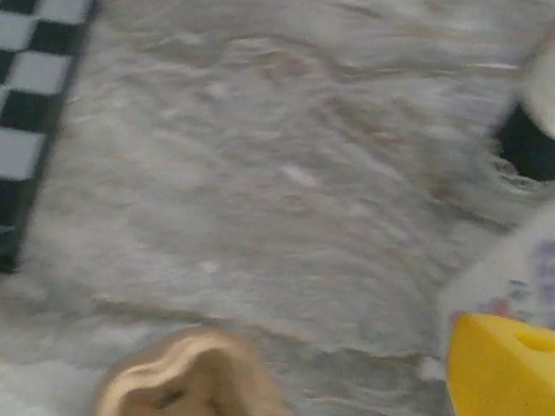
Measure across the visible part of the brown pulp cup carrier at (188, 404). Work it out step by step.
Actual size ≈ 11.0 cm
Edges: (94, 404), (284, 404)
Size in the image = 284 - 94 = 190 px
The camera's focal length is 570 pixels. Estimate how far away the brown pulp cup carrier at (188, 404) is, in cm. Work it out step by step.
Depth = focal length · actual size / size in the image = 570 · 11.0 / 190 = 33.0 cm
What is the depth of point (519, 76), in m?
0.581
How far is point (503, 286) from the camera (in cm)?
34.7
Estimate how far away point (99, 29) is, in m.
0.560
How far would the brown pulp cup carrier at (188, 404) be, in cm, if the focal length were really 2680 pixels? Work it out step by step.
Depth = focal length · actual size / size in the image = 2680 · 11.0 / 190 = 155.2 cm
